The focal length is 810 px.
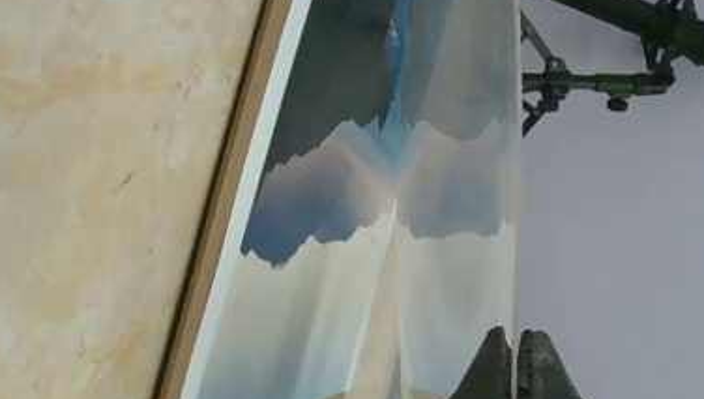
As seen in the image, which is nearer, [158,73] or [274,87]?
[158,73]

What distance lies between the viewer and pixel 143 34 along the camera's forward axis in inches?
9.94

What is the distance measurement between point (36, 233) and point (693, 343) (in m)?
0.75

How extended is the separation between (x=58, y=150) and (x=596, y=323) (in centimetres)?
71.1

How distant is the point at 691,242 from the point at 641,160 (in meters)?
0.11

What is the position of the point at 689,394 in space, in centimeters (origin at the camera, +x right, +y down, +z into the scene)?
(35.9, 20.8, 80.6)

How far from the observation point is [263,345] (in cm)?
40.3

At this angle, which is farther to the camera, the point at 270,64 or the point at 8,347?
the point at 270,64

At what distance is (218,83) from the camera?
0.30 meters

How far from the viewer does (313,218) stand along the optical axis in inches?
17.03

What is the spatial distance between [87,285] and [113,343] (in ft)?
0.10

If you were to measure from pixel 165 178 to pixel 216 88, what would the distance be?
3.9cm

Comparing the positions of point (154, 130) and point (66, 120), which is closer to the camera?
point (66, 120)

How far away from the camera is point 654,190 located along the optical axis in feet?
2.76

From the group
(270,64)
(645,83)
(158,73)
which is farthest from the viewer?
(645,83)

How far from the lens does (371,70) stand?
18.30 inches

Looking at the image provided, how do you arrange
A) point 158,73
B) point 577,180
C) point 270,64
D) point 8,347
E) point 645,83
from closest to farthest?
point 8,347
point 158,73
point 270,64
point 645,83
point 577,180

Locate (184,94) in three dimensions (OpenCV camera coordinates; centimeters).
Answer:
(-5.3, -3.4, 28.3)

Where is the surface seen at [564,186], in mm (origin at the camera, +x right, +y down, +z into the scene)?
(232, -15, 864)

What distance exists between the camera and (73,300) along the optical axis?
0.25 meters

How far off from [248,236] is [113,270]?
8.8 centimetres

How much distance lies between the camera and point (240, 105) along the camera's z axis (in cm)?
31.9

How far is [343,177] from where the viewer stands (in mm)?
464
